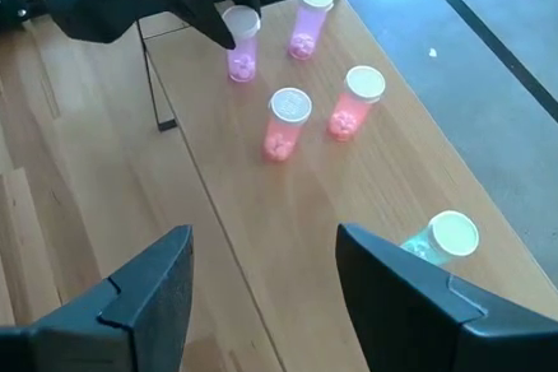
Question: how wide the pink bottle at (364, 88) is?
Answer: 2.3 cm

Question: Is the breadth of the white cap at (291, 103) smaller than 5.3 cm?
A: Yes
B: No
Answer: A: Yes

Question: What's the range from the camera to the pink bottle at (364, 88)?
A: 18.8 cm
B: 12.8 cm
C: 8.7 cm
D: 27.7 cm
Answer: D: 27.7 cm

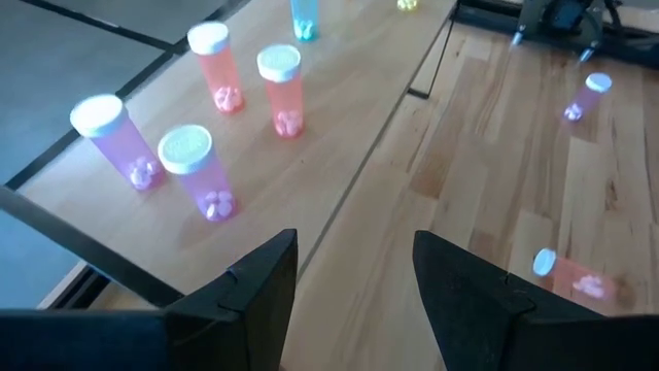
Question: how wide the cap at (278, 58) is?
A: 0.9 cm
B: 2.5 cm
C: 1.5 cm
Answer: B: 2.5 cm

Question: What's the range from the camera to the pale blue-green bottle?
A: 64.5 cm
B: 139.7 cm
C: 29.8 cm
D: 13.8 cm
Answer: C: 29.8 cm

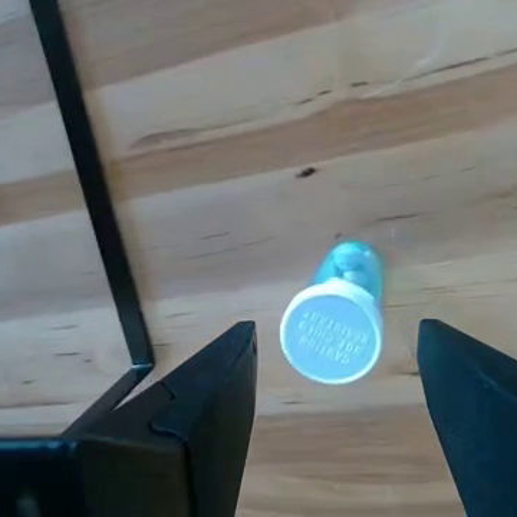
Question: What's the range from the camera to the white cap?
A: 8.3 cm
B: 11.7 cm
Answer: B: 11.7 cm

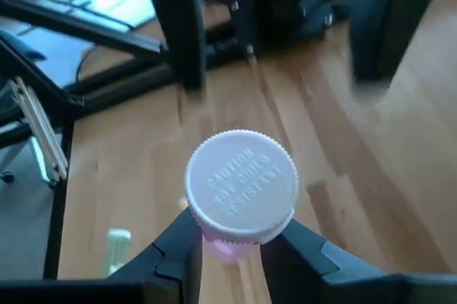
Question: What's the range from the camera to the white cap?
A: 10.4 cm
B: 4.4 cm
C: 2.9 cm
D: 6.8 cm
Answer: D: 6.8 cm

